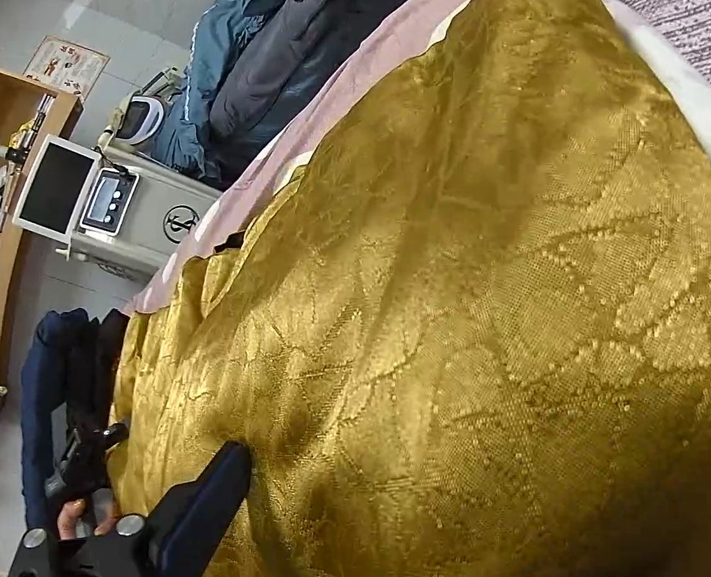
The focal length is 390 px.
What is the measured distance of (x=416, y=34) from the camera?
24.2 centimetres

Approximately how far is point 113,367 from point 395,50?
71.4 cm

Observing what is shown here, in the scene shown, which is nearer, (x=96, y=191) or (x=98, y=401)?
(x=98, y=401)

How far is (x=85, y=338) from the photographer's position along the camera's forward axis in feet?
2.08

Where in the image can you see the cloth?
(467,333)

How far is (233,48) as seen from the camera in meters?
1.33

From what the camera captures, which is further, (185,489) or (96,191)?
(96,191)

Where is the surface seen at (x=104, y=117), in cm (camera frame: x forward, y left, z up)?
(191.9, 159.8, 111.4)

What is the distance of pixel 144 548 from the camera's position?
0.06 m

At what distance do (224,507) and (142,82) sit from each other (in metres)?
2.75

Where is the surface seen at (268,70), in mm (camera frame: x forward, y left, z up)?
(875, 235, 561)

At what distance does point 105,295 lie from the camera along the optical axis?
5.263ft

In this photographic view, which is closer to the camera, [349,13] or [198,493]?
[198,493]

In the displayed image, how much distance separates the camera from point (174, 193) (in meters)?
1.29

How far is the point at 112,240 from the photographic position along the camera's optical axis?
3.839 feet

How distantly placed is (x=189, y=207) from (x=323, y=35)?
0.88 m

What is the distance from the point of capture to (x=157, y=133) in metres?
1.79

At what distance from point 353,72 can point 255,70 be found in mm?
791
